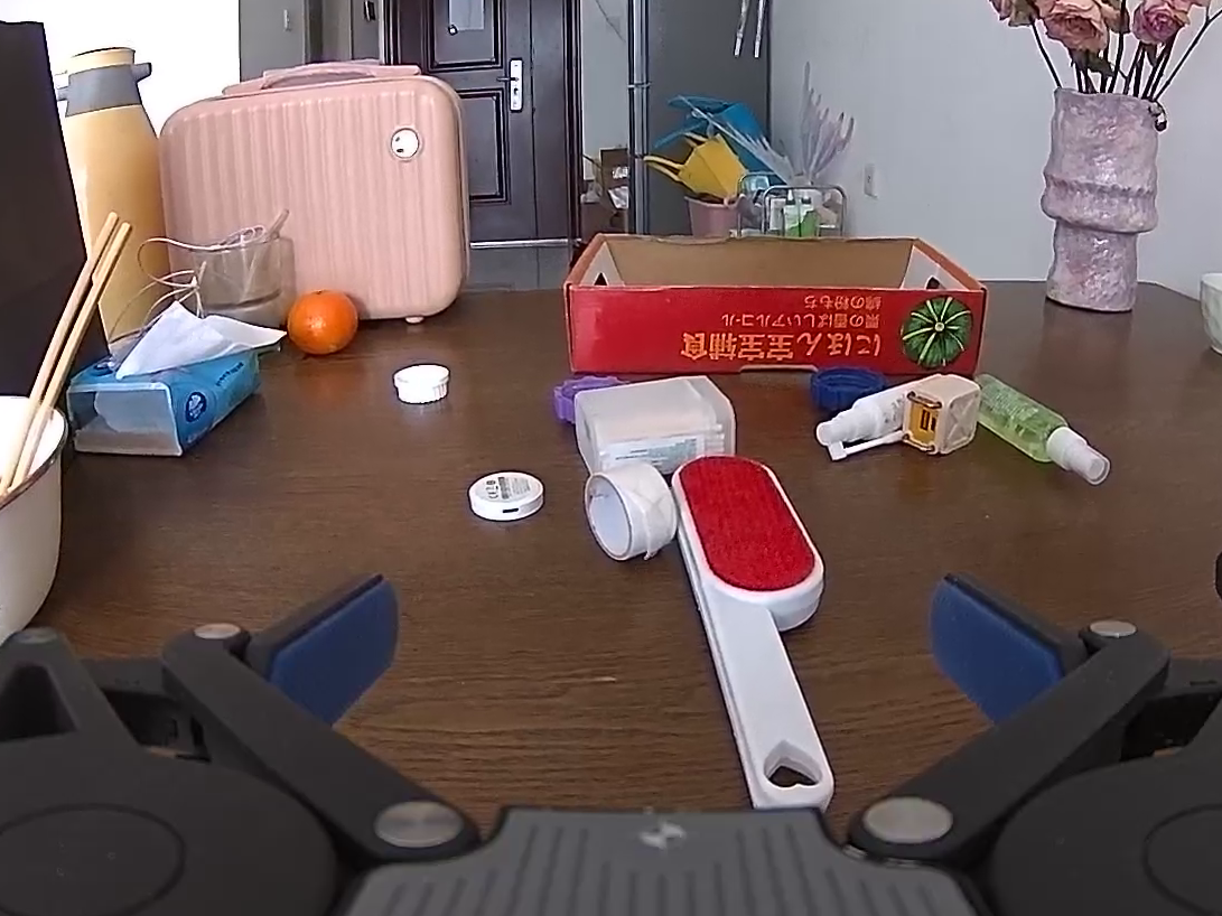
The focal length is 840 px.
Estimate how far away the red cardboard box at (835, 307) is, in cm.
65.0
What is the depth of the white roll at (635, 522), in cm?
39.8
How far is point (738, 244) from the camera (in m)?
0.837
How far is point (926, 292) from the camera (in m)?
0.616
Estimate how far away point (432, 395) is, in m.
0.595
